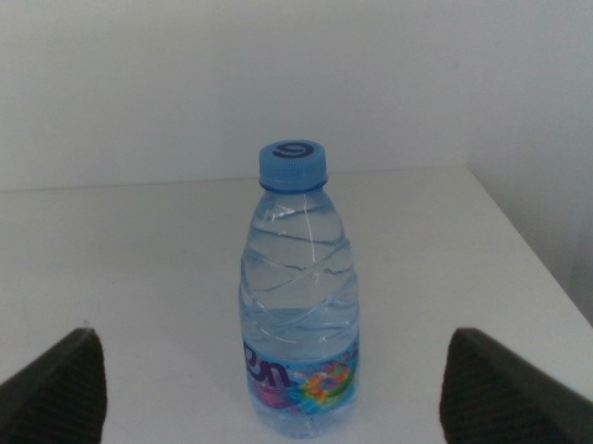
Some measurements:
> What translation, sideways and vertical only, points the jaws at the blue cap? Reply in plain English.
Just 1.4 cm right and 1.0 cm up.
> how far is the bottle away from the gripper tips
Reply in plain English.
Around 15.0 cm, I'd say.
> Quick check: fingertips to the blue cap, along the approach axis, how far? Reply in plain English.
Estimated 14.1 cm.
